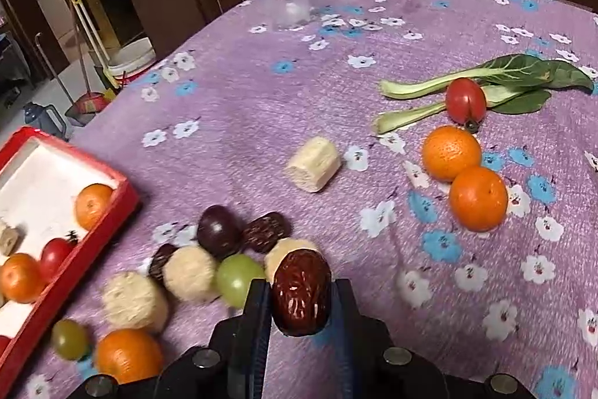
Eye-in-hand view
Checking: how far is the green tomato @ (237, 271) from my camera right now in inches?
6.7 inches
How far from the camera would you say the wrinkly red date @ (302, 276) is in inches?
4.5 inches
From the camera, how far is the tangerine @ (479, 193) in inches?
6.5 inches
